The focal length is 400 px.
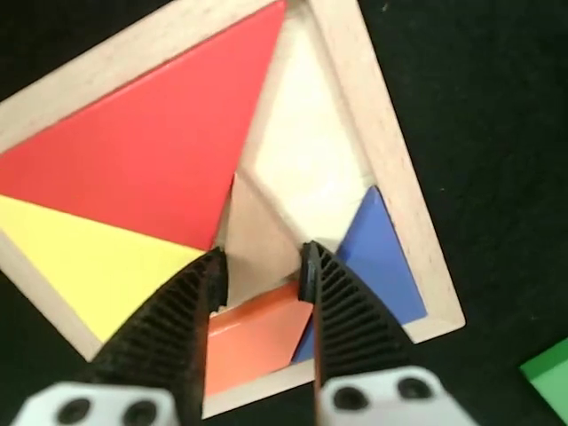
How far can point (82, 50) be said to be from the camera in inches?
4.13

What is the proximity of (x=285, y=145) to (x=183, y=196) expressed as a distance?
0.115ft

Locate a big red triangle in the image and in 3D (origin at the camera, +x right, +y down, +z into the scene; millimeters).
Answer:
[152, 169], at (-37, -11, 120)

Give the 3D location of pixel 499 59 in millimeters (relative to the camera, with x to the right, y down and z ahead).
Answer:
(59, -39, 108)

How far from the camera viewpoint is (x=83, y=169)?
4.68 inches

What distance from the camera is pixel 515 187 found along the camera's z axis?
124 millimetres

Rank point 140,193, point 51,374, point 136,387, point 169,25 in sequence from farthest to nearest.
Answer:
point 51,374 > point 140,193 > point 169,25 > point 136,387

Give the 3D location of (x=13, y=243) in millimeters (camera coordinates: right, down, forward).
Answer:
(-85, 12, 130)

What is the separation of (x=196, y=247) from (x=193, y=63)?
2.27 inches

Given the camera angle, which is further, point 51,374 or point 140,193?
point 51,374

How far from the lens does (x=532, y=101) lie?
0.113 m

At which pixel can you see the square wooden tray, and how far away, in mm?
[390,160], 118 mm

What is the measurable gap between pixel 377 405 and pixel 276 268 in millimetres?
67

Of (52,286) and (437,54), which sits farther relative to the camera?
(52,286)

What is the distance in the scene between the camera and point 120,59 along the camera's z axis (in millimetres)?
105

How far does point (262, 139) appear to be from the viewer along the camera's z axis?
0.389ft

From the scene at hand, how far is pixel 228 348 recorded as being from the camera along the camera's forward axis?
0.144 metres

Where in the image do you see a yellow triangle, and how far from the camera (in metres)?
[98,267], 0.135 metres

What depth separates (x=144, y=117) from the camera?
0.368 feet

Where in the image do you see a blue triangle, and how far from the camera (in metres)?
[377, 257], 0.132 metres

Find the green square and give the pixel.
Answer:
(550, 374)

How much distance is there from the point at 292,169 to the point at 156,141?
4.0cm
